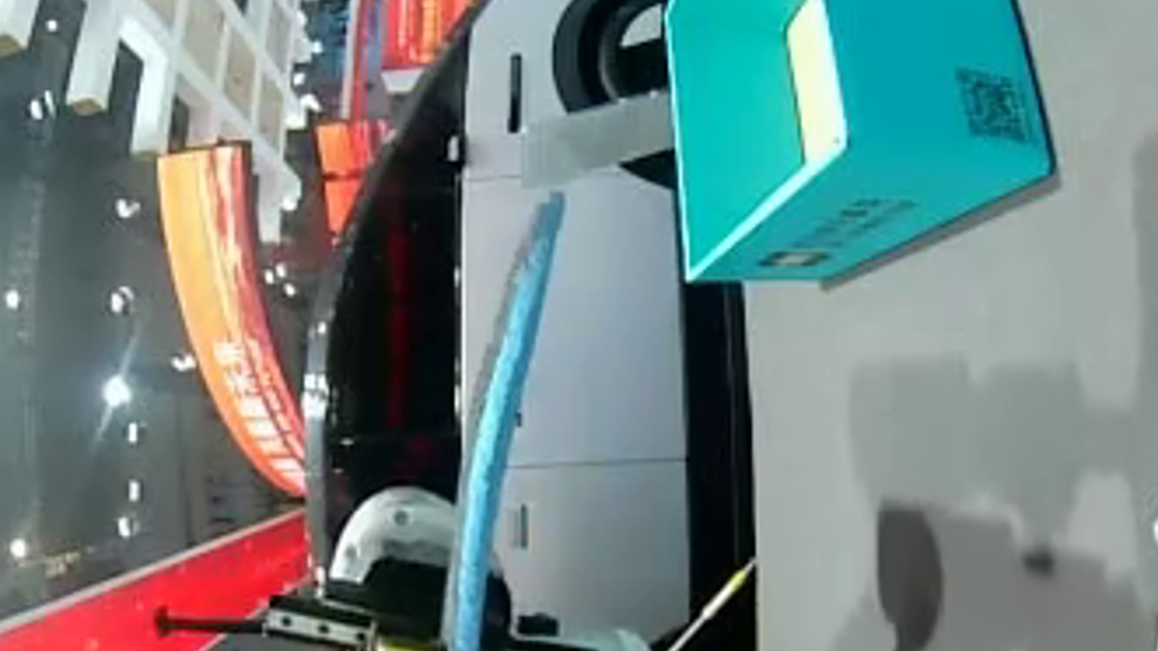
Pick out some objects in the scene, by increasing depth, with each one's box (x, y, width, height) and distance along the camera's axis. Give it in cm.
- white cabinet: [497, 462, 192, 178]; 260.8 cm
- white cabinet: [462, 172, 224, 294]; 264.9 cm
- orange banner: [157, 144, 147, 353]; 619.3 cm
- orange banner: [315, 119, 73, 59]; 665.4 cm

